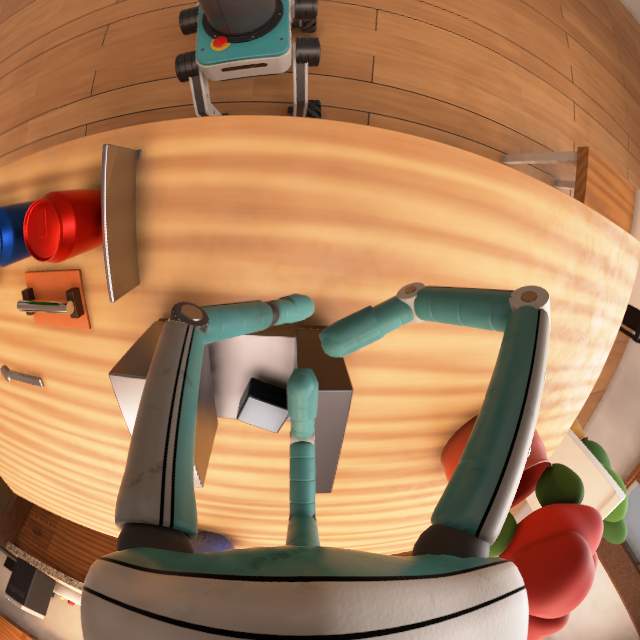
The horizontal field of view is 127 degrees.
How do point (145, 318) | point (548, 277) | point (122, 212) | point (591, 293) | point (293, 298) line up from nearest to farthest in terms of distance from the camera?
point (293, 298) < point (122, 212) < point (145, 318) < point (548, 277) < point (591, 293)

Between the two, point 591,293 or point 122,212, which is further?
point 591,293

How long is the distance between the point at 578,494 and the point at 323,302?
1.571 feet

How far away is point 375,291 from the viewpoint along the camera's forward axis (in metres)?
0.31

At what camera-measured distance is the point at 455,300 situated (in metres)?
0.10

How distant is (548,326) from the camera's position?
2.57 inches

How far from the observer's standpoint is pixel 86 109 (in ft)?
2.23

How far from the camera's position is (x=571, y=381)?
0.43 meters

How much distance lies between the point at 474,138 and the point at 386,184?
104.4 cm

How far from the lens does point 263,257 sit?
28.6 cm

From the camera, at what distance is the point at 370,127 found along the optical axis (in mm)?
240

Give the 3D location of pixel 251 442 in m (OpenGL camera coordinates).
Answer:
(-0.101, -0.180, -0.390)

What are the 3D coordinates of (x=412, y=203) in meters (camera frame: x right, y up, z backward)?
(0.097, 0.122, -0.275)

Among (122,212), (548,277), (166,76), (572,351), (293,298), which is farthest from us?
(166,76)

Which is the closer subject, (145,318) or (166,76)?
(145,318)

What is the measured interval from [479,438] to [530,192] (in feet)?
1.23

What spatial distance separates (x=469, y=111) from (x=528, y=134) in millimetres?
351

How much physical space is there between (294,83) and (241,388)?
74.7 centimetres

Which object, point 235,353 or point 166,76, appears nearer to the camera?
point 235,353

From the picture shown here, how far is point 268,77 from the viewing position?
76.1cm

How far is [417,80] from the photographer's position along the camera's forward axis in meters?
0.79

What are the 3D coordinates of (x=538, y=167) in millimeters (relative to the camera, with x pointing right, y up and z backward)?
(1034, 721, -950)

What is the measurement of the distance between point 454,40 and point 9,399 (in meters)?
1.84
